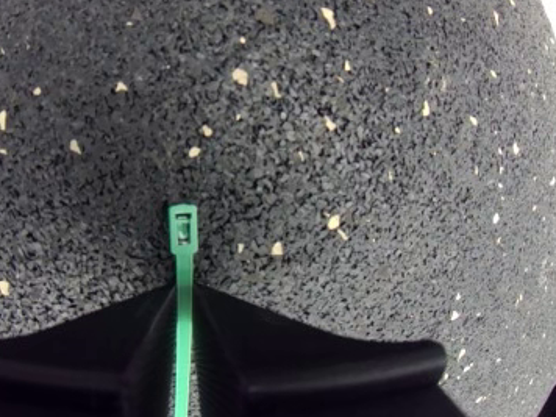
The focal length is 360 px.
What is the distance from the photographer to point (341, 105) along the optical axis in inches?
4.53

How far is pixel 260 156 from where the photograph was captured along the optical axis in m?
0.110

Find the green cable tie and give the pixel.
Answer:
(181, 331)

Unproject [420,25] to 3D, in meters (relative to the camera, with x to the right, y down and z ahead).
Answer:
(0.061, -0.070, 0.120)

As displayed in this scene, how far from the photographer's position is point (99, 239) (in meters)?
0.099

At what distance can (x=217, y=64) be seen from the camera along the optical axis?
0.100 metres

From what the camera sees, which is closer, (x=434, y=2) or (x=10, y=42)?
(x=10, y=42)

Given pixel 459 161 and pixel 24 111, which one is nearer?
pixel 24 111

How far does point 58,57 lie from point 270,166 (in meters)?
0.075

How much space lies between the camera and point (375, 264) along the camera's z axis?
0.432 ft

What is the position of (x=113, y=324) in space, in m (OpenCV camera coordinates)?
(-0.030, 0.023, 0.060)

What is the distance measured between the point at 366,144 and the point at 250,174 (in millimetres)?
43

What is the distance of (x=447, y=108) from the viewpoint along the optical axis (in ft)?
0.427

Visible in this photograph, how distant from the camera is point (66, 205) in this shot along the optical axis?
0.094 meters

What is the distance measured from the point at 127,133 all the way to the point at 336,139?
6.7 centimetres

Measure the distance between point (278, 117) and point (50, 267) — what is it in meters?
0.088

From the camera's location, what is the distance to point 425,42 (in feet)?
0.400
